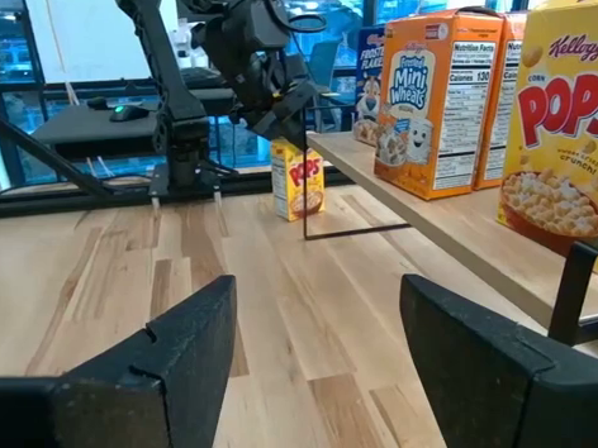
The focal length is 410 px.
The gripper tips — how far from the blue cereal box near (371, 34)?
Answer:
approx. 388 mm
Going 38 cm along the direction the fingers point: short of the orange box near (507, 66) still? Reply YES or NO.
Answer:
NO
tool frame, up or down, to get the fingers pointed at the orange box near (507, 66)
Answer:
up
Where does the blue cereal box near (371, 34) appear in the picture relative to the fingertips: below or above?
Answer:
above
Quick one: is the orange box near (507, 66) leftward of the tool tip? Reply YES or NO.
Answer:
NO
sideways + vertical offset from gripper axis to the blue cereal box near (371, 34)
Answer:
78 mm right and 88 mm up
